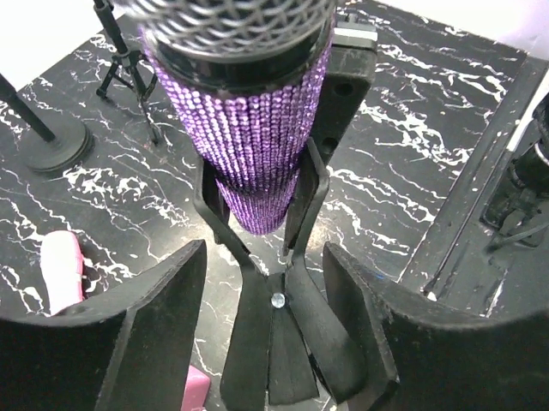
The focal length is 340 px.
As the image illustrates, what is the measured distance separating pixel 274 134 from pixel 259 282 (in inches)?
2.07

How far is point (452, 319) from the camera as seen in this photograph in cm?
6.4

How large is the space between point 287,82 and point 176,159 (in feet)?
1.495

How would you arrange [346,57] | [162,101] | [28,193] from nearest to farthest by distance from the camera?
[346,57] < [28,193] < [162,101]

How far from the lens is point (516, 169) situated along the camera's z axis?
43.8cm

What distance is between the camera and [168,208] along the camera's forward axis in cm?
46.6

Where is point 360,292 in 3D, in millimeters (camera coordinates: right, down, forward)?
(25, 23, 90)

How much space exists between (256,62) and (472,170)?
494mm

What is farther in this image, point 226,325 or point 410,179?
point 410,179

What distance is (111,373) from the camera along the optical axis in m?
0.060

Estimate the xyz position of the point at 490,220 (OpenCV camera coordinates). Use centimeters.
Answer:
(28.5, 1.6, 42.7)

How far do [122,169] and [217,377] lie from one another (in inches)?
12.73

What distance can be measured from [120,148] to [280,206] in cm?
43.9

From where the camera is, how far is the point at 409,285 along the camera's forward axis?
40.2 centimetres

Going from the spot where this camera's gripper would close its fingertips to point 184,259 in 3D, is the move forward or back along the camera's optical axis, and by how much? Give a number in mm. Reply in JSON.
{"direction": "back", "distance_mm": 35}

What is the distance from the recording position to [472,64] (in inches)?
21.84

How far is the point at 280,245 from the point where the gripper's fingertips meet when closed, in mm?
284

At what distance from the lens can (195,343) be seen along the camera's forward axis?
1.259ft

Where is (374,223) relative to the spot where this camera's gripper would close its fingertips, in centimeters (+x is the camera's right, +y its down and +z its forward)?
(14.0, 0.1, 28.8)

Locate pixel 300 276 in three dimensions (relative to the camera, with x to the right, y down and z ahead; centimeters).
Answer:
(1.1, 2.3, 11.4)

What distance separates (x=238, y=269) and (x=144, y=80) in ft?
1.273

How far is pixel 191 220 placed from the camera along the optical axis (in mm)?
456

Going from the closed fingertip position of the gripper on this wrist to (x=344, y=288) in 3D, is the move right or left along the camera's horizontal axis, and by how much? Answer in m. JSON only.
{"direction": "right", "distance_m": 0.026}

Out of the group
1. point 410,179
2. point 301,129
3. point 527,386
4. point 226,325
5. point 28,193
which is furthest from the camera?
point 28,193

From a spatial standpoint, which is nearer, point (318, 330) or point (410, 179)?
point (318, 330)

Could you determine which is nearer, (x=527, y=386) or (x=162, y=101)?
(x=527, y=386)

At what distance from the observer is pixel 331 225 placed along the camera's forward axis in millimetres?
439
